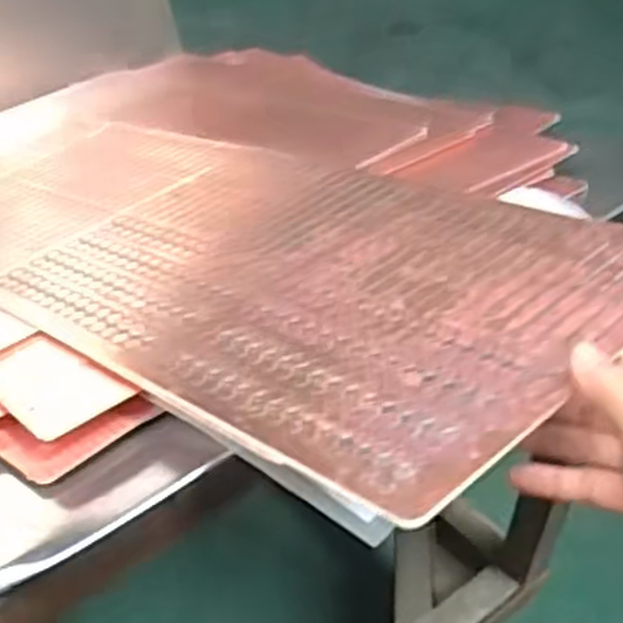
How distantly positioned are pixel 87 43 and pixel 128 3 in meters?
0.062

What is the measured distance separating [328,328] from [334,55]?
167.0cm

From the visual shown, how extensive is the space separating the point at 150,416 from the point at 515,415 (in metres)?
0.192

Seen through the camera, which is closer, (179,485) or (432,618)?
(179,485)

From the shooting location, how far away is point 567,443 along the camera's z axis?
0.435m

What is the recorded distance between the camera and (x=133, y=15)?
3.446 ft

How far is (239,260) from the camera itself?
1.875 ft

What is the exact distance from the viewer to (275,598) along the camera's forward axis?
1091mm

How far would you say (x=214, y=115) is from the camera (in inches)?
33.95

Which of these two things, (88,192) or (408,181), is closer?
(408,181)

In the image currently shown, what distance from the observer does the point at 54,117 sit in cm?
95.1

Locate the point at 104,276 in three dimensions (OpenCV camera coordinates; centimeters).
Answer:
(-13.0, -2.2, 58.6)

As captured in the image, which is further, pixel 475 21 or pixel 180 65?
pixel 475 21

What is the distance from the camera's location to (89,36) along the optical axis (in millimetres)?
1044

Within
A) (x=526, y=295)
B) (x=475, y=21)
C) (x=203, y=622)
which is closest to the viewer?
(x=526, y=295)

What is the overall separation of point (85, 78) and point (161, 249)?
0.503m

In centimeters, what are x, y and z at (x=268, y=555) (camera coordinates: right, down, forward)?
(-5.2, 29.4, 110.5)

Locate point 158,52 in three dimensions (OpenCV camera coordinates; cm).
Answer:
(-16.9, -28.2, 105.6)

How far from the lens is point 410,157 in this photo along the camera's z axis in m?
0.669

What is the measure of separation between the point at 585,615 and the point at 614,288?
2.222 feet

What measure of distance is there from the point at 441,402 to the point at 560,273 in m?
0.122

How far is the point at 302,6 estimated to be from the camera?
209.4 centimetres

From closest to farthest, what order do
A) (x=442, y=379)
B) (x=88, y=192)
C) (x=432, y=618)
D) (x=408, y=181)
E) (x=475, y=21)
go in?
(x=442, y=379), (x=408, y=181), (x=88, y=192), (x=432, y=618), (x=475, y=21)
